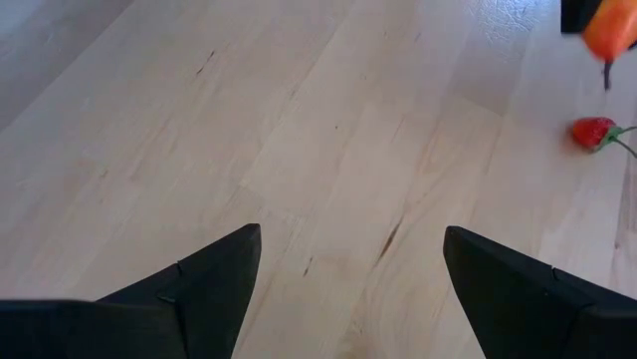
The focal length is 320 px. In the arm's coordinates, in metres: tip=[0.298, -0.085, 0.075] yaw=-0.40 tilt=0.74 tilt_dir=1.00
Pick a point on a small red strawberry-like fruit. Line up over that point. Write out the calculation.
Small red strawberry-like fruit: pixel (595, 131)
Going straight down, the gripper lands at: (317, 268)
Gap right in the picture ≈ 0.194 m
Gap up in the picture ≈ 0.093 m
Picture right, in the arm's axes = (cos(yaw), sin(yaw)) = (cos(-0.40), sin(-0.40)) = (0.921, -0.389)
Picture up, in the arm's axes = (-sin(yaw), cos(yaw)) = (0.389, 0.921)
Move = gap right * picture right + gap up * picture up = 0.194 * (0.921, -0.389) + 0.093 * (0.389, 0.921) = (0.215, 0.010) m
New position = tip + move = (0.298, -0.085) + (0.215, 0.010) = (0.513, -0.075) m
Distance to move = sqrt(0.215^2 + 0.010^2) = 0.215 m
Already lined up (within 0.02 m)? 0.215 >= 0.02, so no
